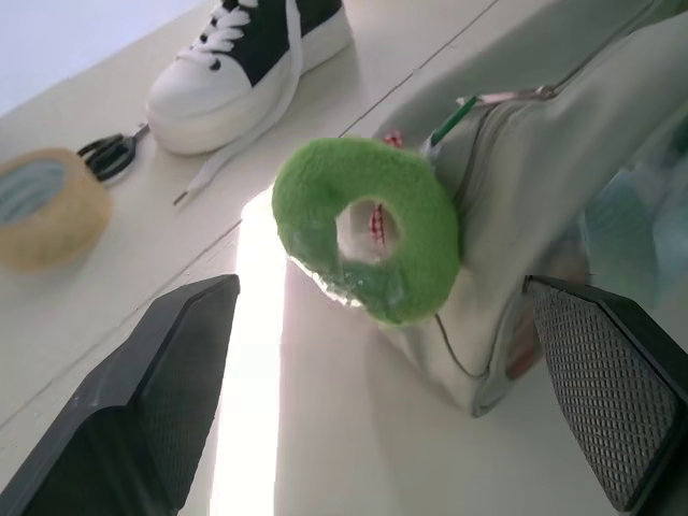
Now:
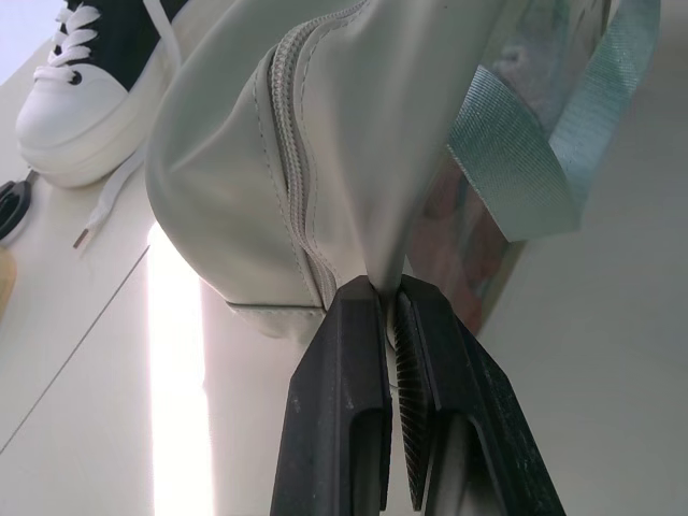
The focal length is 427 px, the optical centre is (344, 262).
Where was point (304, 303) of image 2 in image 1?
hidden
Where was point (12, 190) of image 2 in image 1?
[121, 142]
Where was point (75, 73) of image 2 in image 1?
[216, 61]
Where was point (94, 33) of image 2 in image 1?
[241, 34]
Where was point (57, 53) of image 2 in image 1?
[203, 41]
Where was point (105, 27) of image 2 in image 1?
[250, 31]
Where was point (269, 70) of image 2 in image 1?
[479, 125]
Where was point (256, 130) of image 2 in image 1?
[454, 160]
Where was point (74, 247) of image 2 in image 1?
[173, 204]
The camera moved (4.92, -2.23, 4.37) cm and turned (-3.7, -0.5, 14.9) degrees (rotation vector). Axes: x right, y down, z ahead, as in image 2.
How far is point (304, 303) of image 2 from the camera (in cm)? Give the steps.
Match in image 1: hidden, so can't triangulate
Estimated depth: about 14.4 cm
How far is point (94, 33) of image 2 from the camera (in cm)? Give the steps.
Match in image 1: (241, 34)
Lens distortion: small
Corrected for the turn = (241, 34) rotated by (3.7, 0.5, -14.9) degrees = (181, 34)
Shift in x = 181 - 94 = 87 px
Pixels from centre = 181 - 344 = -163 px
Depth = (focal length * move right - pixels from centre * move ahead) / shift = (427 * 4.92 - (-163) * 4.37) / 87 = (2100.84 - (-712.31)) / 87 = 2813.15 / 87 = 32.3 cm
